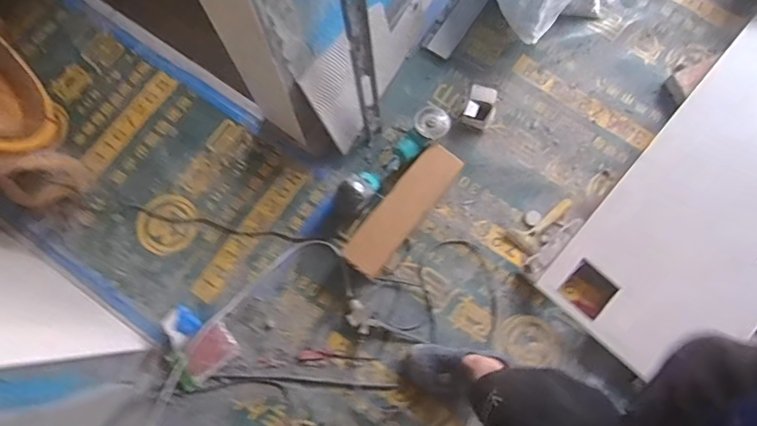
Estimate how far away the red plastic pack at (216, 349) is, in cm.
127.8
